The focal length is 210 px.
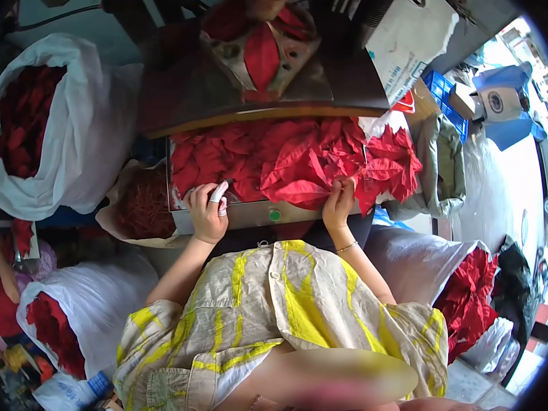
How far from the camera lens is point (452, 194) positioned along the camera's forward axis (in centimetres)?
61.4

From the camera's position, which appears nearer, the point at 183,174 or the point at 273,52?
the point at 273,52

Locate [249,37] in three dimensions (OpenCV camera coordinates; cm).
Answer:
(-3.0, -23.3, 22.2)

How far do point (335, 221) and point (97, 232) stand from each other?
4.189 ft

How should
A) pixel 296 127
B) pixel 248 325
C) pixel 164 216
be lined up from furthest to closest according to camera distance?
pixel 164 216 > pixel 296 127 > pixel 248 325

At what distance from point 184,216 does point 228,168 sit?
15.4cm

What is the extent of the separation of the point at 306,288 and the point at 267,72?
0.30 m

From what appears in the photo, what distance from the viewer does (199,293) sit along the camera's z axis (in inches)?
10.34

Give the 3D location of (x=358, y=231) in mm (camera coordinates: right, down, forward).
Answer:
(258, 78, 601)

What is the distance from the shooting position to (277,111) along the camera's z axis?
1.139 feet

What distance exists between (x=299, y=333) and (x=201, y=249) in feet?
1.02

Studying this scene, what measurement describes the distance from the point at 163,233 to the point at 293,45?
57.5 centimetres

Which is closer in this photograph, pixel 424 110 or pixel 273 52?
pixel 273 52

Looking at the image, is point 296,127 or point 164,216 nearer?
point 296,127

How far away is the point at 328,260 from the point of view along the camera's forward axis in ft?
1.02

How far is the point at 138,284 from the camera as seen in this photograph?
2.597 feet

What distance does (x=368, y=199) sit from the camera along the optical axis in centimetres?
41.1

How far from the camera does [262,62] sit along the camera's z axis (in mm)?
240

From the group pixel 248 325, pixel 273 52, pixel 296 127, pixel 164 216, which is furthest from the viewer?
pixel 164 216

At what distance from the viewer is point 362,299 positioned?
9.44 inches

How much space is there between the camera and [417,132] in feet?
1.85

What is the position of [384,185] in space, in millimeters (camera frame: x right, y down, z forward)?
(312, -56, 535)

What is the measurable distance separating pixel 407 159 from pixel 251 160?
1.339 feet
